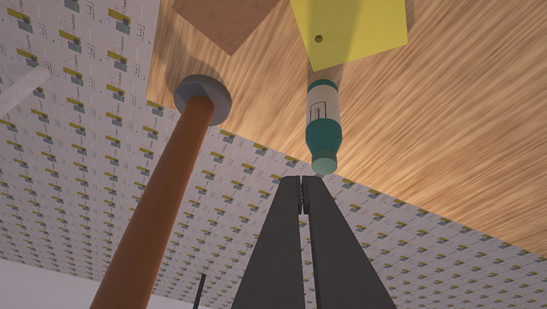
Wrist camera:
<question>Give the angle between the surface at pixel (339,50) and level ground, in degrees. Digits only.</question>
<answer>0</answer>
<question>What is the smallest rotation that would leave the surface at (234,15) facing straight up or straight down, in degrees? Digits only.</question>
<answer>0</answer>
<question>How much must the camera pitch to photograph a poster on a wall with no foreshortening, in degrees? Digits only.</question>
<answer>43</answer>
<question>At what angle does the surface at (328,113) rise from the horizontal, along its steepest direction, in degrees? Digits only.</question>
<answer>90</answer>
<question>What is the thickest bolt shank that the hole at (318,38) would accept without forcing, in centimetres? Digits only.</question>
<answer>1.0</answer>
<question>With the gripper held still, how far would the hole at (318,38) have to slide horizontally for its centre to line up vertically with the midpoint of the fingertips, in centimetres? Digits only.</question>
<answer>7.2</answer>
